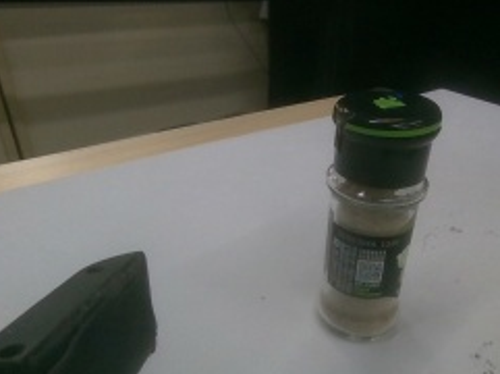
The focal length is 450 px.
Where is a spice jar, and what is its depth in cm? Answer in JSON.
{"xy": [389, 121], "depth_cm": 16.0}
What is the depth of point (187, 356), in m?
0.202
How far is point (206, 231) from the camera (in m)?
0.288
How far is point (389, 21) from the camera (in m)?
1.086
